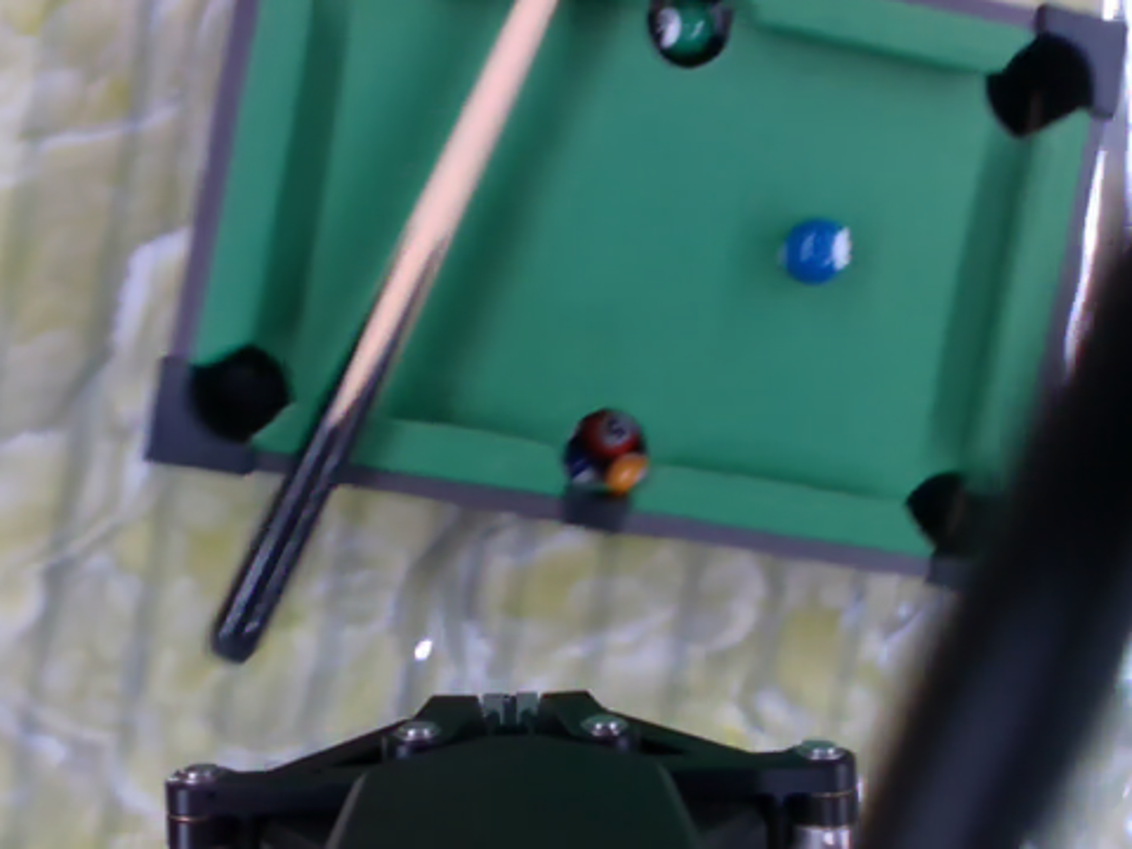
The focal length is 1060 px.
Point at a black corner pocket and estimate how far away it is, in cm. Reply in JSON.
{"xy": [1041, 86], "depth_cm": 44.5}
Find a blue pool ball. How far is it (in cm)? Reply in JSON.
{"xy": [817, 251], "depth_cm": 41.3}
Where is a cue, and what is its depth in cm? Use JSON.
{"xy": [277, 550], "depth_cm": 38.8}
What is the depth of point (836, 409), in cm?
44.1
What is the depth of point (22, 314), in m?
0.462
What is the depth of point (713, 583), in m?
0.495
